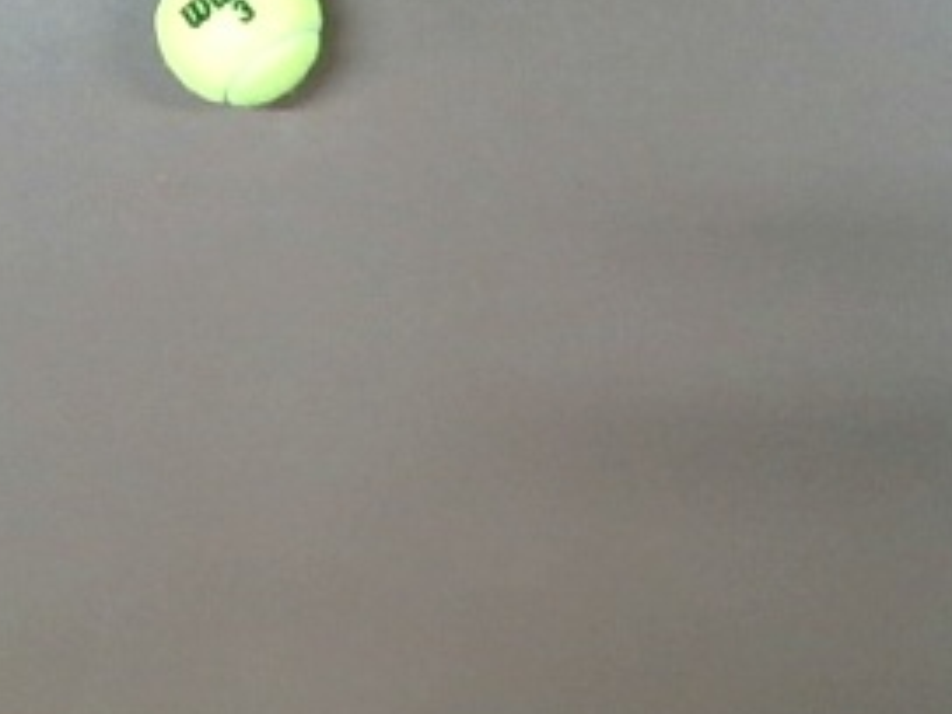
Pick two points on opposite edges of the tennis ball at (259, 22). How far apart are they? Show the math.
Actual size ≈ 7.0 cm
Edge pixels: (152, 22), (323, 22)
Size in pixels = 323 − 152 = 171 px
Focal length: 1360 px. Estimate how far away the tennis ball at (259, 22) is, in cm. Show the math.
Depth = focal length × actual size ÷ size in pixels = 1360 × 7.0 ÷ 171 = 55.7 cm
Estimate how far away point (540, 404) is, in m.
0.628
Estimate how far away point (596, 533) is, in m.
0.638
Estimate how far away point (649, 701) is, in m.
0.652
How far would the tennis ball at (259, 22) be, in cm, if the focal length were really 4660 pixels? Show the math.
Depth = focal length × actual size ÷ size in pixels = 4660 × 7.0 ÷ 171 = 190.8 cm
